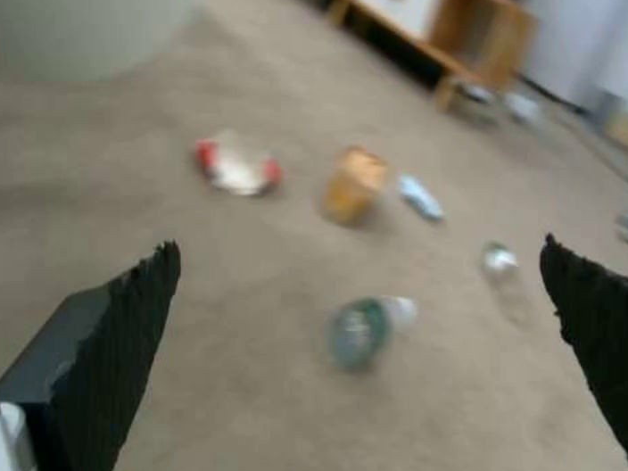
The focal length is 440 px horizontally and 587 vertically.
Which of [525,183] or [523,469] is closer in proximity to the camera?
[523,469]

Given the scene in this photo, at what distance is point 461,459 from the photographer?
0.542 m

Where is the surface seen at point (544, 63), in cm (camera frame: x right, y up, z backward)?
(218.5, 121.8, -408.4)

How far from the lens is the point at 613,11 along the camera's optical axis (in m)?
3.758

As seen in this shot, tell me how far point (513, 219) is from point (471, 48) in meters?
0.970

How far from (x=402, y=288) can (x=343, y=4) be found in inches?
71.49

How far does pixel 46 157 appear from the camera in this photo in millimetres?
663

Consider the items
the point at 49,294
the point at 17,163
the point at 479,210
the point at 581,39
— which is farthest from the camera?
the point at 581,39

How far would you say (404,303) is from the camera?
2.181ft

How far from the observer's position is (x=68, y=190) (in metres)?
0.629

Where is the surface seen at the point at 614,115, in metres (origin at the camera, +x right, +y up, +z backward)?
(2.637, 0.789, -3.754)

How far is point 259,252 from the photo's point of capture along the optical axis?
2.273 feet

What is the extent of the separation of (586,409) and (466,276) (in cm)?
28.0

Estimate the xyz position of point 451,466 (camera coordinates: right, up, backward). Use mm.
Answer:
(172, -217, -527)

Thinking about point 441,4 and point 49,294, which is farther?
point 441,4

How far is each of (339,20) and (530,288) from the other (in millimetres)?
1724

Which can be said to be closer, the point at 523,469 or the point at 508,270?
the point at 523,469

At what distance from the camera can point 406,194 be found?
103.7cm

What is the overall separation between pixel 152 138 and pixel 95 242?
0.919 ft

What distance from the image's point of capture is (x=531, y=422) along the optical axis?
0.643 metres

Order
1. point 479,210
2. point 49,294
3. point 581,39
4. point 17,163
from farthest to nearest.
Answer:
1. point 581,39
2. point 479,210
3. point 17,163
4. point 49,294

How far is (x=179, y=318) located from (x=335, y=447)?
22.3 centimetres

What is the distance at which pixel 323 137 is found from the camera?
114.5 cm
